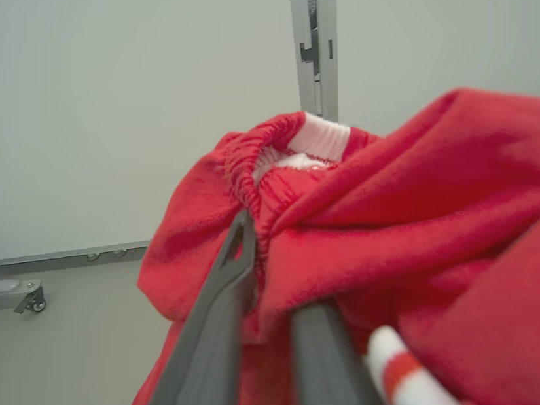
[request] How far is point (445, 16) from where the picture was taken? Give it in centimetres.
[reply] Around 64 centimetres
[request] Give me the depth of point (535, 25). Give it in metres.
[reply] Around 0.65 metres
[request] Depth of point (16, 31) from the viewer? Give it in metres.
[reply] Around 0.62 metres
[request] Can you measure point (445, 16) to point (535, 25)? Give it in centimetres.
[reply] Around 19 centimetres
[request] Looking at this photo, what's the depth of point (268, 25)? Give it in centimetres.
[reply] Around 64 centimetres
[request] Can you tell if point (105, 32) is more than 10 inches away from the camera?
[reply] Yes
